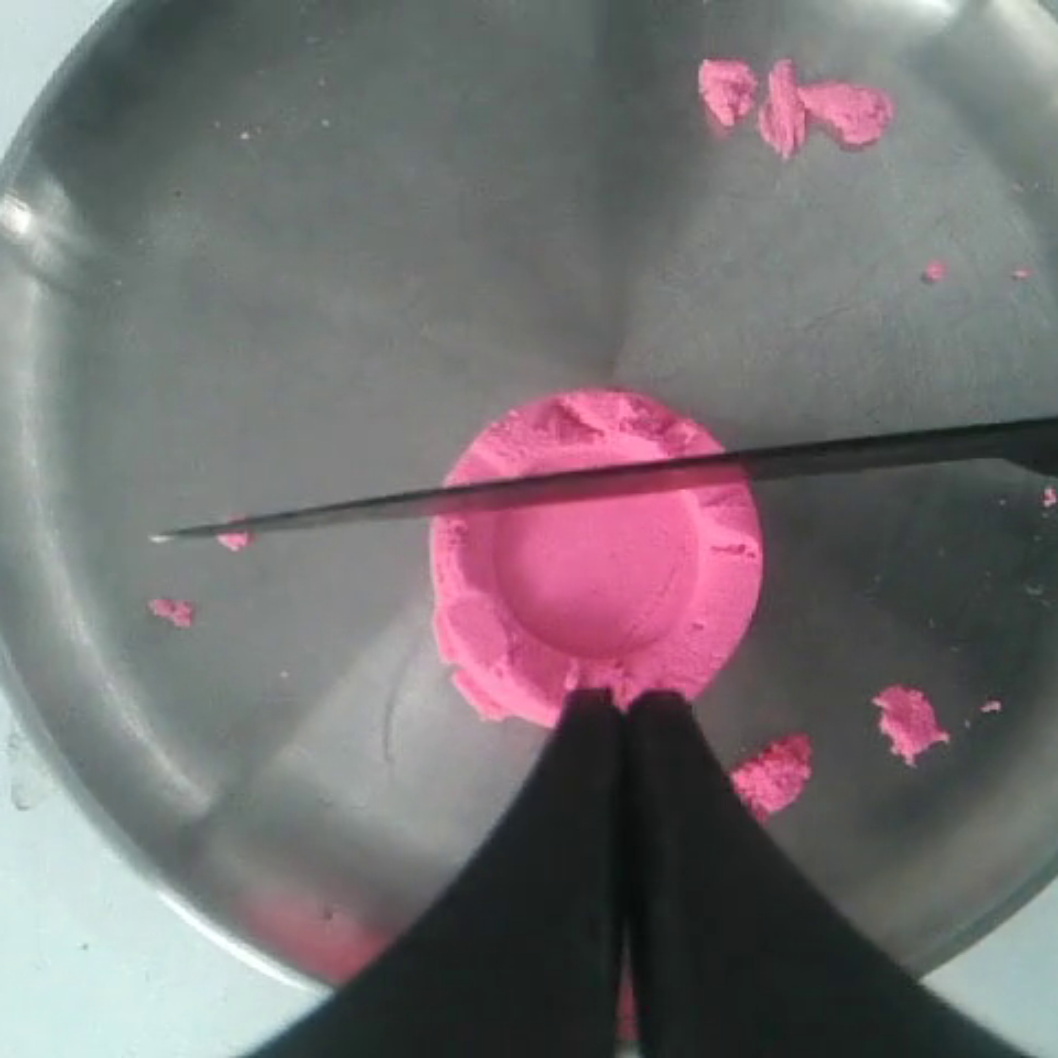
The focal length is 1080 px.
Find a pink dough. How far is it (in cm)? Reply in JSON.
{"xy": [907, 710], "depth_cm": 22.0}
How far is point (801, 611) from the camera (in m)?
0.225
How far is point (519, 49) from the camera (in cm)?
25.5
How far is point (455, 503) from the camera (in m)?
0.197
